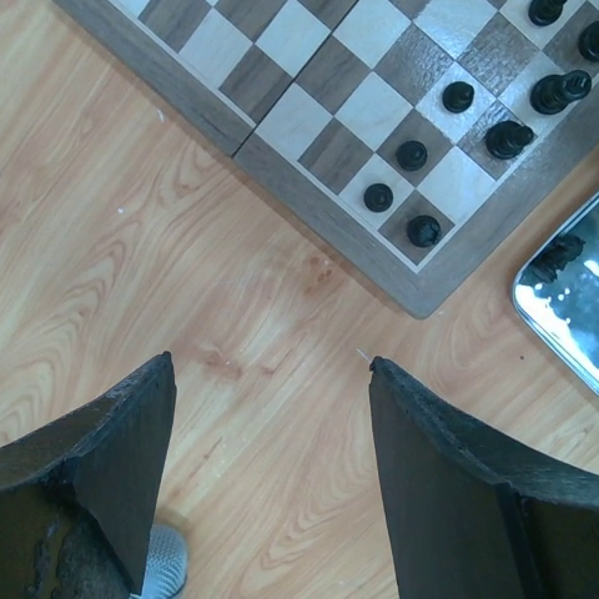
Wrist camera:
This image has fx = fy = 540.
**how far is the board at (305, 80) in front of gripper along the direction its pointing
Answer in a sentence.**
The board lies ahead of the gripper tips, along the gripper axis, by 19.7cm.

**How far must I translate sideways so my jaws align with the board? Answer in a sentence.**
The lateral shift required before the jaws line up with the board is 1.6cm to the right.

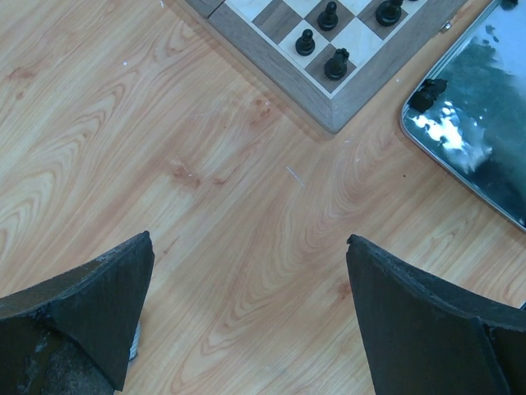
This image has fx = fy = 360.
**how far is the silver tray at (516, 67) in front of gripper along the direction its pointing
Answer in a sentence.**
The silver tray lies ahead of the gripper tips, along the gripper axis, by 19.6cm.

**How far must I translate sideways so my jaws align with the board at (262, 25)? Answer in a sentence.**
The lateral shift required before the jaws line up with the board is 0.9cm to the right.

